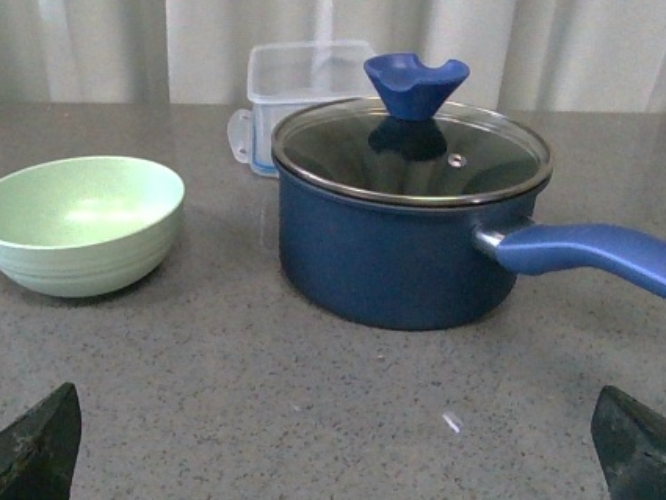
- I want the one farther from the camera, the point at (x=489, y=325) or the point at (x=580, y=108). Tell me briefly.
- Probably the point at (x=580, y=108).
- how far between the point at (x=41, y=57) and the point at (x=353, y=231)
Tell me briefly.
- That's roughly 57.3 cm.
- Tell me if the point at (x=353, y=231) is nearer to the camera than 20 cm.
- No.
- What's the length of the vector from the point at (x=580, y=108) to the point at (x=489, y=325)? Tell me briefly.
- Looks like 48.8 cm.
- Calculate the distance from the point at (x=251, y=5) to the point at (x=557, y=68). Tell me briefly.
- I get 36.6 cm.
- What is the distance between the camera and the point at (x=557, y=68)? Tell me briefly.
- It's about 76.4 cm away.
